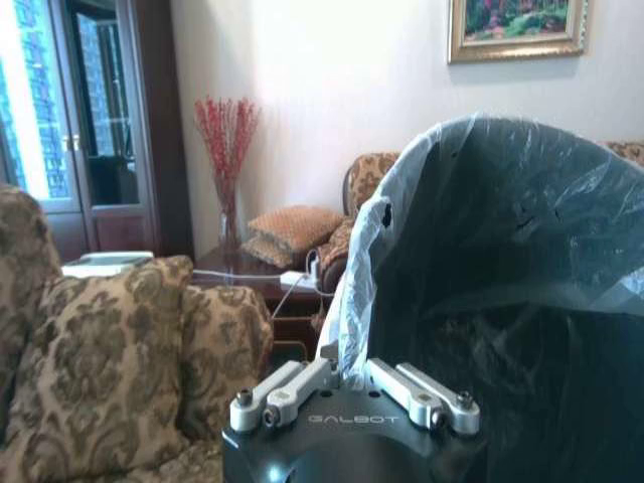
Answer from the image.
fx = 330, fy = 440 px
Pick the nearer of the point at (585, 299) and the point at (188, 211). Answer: The point at (585, 299).
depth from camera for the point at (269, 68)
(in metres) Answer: Roughly 2.13 m.
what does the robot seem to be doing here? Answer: It seems to be handling a plastic liner at the rim of a dark container.
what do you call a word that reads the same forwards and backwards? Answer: It's called a palindrome.
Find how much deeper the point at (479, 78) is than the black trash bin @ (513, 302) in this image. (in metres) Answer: Roughly 1.77 m.
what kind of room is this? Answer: It looks like a living room.
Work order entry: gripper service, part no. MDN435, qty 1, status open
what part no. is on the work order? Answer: The part number is MDN435.
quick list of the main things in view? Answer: patterned cushions, sofa, vase with red branches, framed picture, cabinet, dark plastic-lined container, gripper
